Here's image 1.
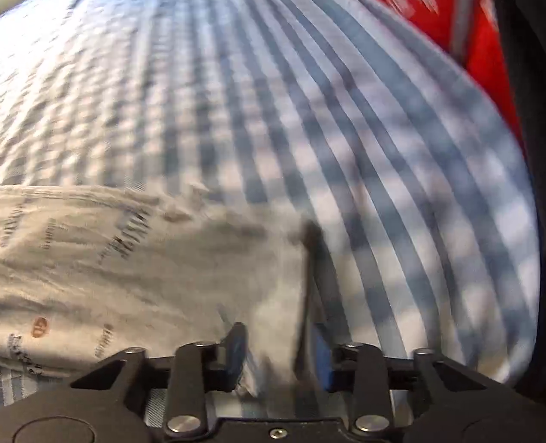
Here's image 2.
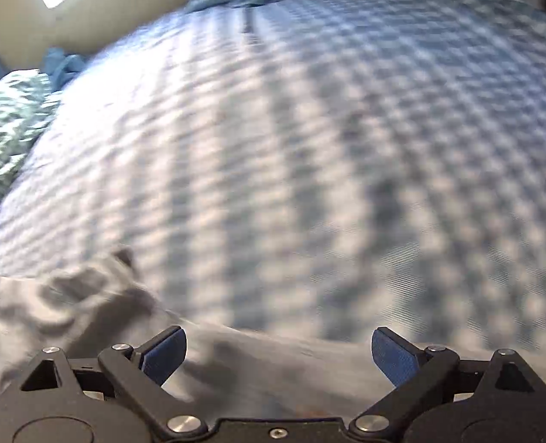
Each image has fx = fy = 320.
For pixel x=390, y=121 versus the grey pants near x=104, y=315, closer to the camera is the grey pants near x=104, y=315.
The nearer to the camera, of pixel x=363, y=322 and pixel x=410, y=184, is pixel x=363, y=322.
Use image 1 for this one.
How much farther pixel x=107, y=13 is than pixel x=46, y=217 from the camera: 0.24 m.
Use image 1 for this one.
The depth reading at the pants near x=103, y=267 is 0.20 m.
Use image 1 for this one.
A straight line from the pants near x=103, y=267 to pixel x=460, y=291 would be 0.25 m long.
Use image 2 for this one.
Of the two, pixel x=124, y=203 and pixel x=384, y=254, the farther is pixel x=124, y=203.
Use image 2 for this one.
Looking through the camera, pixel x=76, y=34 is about 0.88 m away.
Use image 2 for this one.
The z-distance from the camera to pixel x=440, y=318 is 0.18 m.
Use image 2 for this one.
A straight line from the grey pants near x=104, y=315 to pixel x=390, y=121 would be 0.31 m long.
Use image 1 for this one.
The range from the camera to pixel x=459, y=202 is 0.23 m.
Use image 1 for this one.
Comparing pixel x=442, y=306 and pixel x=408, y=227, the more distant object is pixel x=408, y=227.
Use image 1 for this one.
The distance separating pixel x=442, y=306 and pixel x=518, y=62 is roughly 0.18 m.
